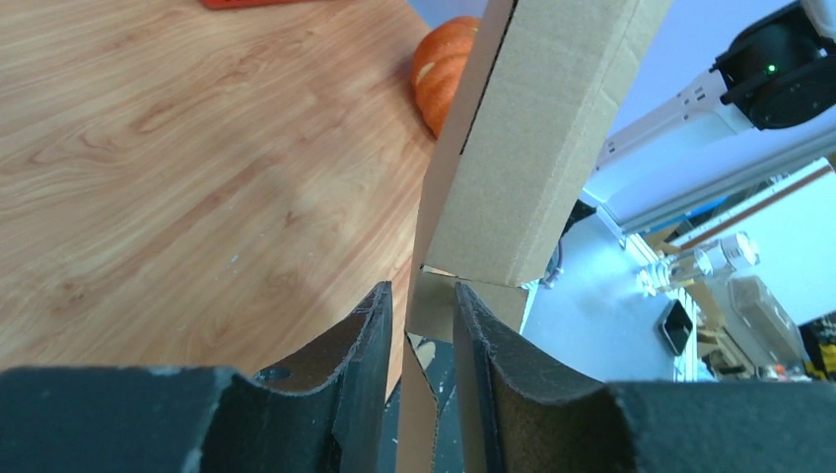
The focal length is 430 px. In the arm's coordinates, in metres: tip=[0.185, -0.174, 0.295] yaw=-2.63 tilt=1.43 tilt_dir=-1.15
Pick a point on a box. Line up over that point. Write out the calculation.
Box: pixel (558, 49)
Going straight down, the gripper lands at: (409, 297)
Error right in the image ≈ 0.006 m
Error up in the image ≈ 0.059 m
Image right, in the arm's axes = (cos(yaw), sin(yaw)) = (cos(-2.63), sin(-2.63)) = (-0.872, -0.490)
Image up, in the arm's axes = (-sin(yaw), cos(yaw)) = (0.490, -0.872)
Move = error right × image right + error up × image up = 0.006 × (-0.872, -0.490) + 0.059 × (0.490, -0.872) = (0.024, -0.054) m
Goal = tip + move = (0.185, -0.174) + (0.024, -0.054) = (0.209, -0.228) m
Distance to move = √(0.024² + (-0.054)²) = 0.059 m
Lined up to begin with (within 0.02 m)? 0.059 ≥ 0.02, so no
